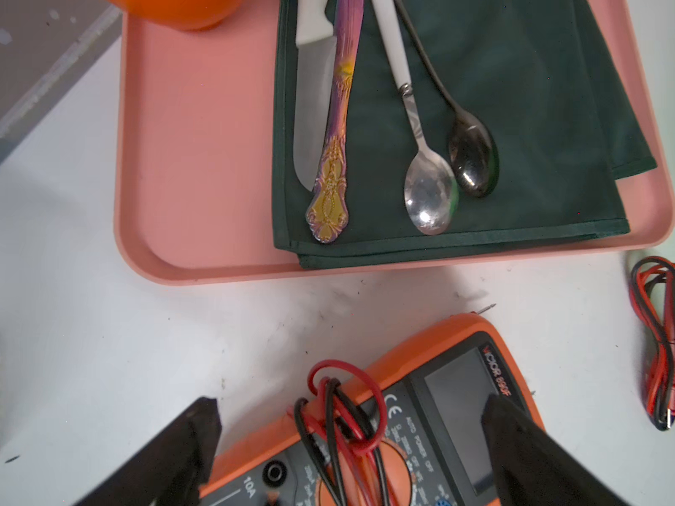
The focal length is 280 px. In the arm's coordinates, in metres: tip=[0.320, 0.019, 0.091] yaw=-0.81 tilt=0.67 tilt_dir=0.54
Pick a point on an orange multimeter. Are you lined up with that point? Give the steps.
Orange multimeter: pixel (439, 375)
Where the gripper would land if lowered vertically: (336, 374)
Offset right in the image ≈ 0.050 m
Offset up in the image ≈ -0.001 m
Image right, in the arm's axes = (cos(yaw), sin(yaw)) = (cos(-0.81), sin(-0.81)) = (0.689, -0.724)
Image up, in the arm's axes = (-sin(yaw), cos(yaw)) = (0.724, 0.689)
Move = offset right * image right + offset up * image up = 0.050 * (0.689, -0.724) + (-0.001) * (0.724, 0.689) = (0.034, -0.037) m
Goal = tip + move = (0.320, 0.019) + (0.034, -0.037) = (0.354, -0.018) m
Distance to move = sqrt(0.034^2 + (-0.037)^2) = 0.050 m
Lined up (within 0.02 m)? 0.050 >= 0.02, so no
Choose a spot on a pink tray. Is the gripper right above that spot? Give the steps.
Pink tray: pixel (195, 129)
Where the gripper would land if lowered vertically: (336, 374)
Offset right in the image ≈ -0.087 m
Offset up in the image ≈ 0.134 m
Image right, in the arm's axes = (cos(yaw), sin(yaw)) = (cos(-0.81), sin(-0.81)) = (0.689, -0.724)
Image up, in the arm's axes = (-sin(yaw), cos(yaw)) = (0.724, 0.689)
Move = offset right * image right + offset up * image up = -0.087 * (0.689, -0.724) + 0.134 * (0.724, 0.689) = (0.037, 0.155) m
Goal = tip + move = (0.320, 0.019) + (0.037, 0.155) = (0.357, 0.174) m
Distance to move = sqrt(0.037^2 + 0.155^2) = 0.159 m
Lined up (within 0.02 m)? 0.159 >= 0.02, so no
